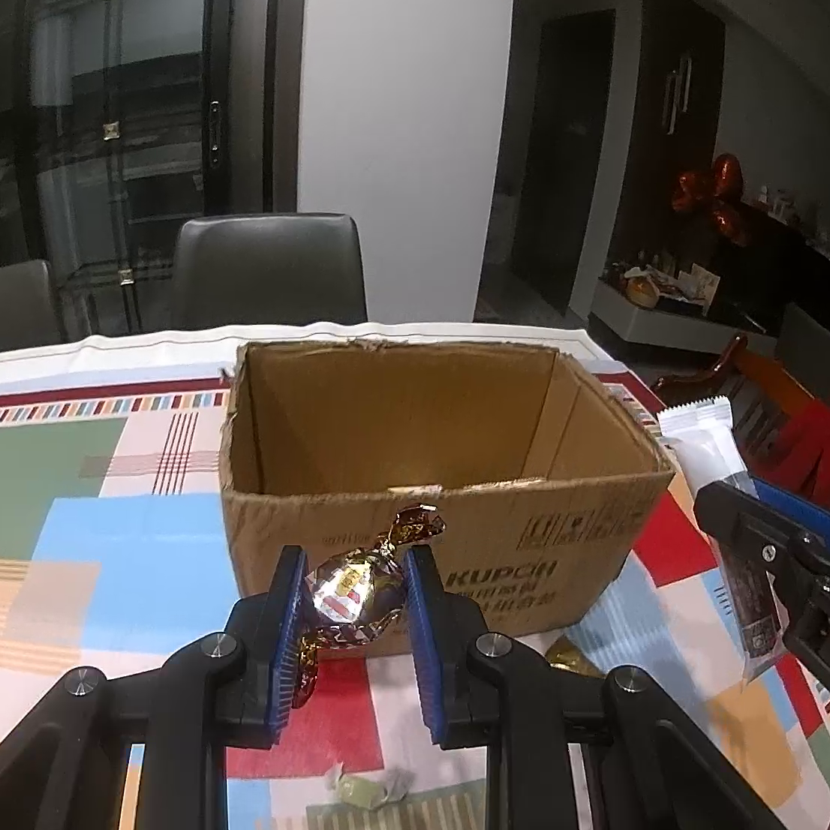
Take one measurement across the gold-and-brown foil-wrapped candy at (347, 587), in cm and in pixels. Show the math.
Actual span ~ 2.3 cm
Endpoints: (324, 561), (384, 629)
Span in the image = sqrt((384 - 324)**2 + (629 - 561)**2) = 91 px
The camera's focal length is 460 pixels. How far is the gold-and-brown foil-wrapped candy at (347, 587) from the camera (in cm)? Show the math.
Depth = focal length * actual span / span in the image = 460 * 2.3 / 91 = 11.6 cm
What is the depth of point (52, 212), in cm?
116.5
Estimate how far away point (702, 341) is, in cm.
203.2
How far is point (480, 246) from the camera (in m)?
1.342
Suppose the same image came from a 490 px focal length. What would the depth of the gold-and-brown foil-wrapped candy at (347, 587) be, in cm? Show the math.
Depth = focal length * actual span / span in the image = 490 * 2.3 / 91 = 12.4 cm
